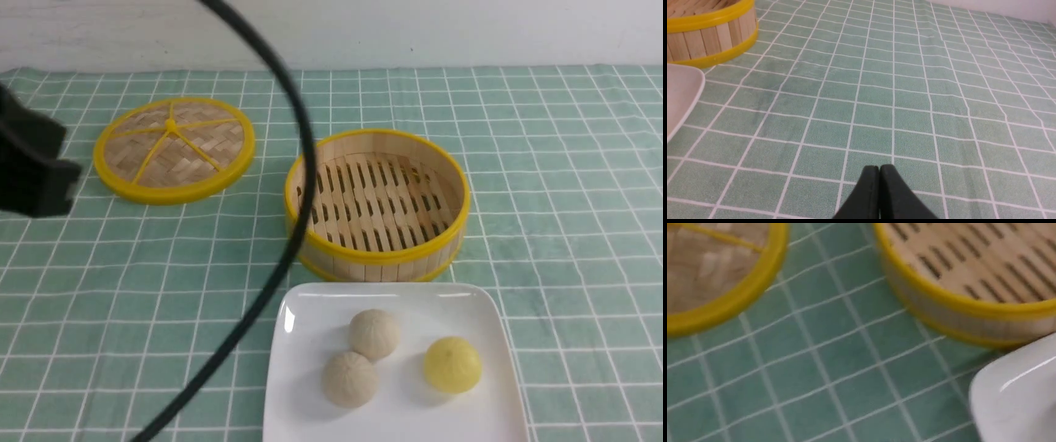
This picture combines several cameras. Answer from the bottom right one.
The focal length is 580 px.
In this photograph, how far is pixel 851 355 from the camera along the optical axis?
1.704ft

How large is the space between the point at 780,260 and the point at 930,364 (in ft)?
0.600

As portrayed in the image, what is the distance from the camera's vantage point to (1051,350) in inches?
18.54

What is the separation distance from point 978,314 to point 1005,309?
0.021 m

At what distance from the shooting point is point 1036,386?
1.524 feet

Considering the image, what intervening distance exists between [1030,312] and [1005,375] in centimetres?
5.6

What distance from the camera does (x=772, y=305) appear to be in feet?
1.821

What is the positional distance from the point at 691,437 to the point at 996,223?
329mm

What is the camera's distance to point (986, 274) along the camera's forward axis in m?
0.501

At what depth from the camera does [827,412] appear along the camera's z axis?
0.497 m

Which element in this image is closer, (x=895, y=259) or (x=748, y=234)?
(x=895, y=259)

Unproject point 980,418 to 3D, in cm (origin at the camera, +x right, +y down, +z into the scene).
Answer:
(9.1, 6.7, 44.9)

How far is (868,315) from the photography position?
0.537 metres

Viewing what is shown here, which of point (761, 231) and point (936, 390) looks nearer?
point (936, 390)

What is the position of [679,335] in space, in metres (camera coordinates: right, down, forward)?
(-0.172, 0.002, 0.548)

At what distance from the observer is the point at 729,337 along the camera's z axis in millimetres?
544

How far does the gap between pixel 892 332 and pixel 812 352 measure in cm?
7.5

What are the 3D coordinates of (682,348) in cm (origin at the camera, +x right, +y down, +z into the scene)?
(-16.8, 1.5, 54.6)

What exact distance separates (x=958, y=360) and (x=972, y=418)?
53 millimetres

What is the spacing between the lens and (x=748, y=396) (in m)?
0.513

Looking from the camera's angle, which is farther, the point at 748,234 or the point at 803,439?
the point at 748,234
